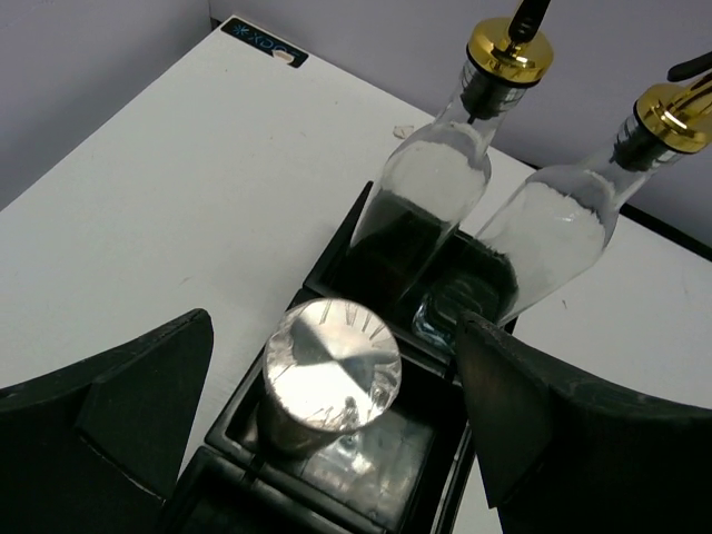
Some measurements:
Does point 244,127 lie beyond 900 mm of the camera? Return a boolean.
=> False
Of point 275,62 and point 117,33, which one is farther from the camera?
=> point 275,62
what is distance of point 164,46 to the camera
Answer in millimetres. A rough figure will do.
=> 518
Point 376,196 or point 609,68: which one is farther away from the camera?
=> point 609,68
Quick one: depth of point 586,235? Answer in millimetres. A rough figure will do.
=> 237
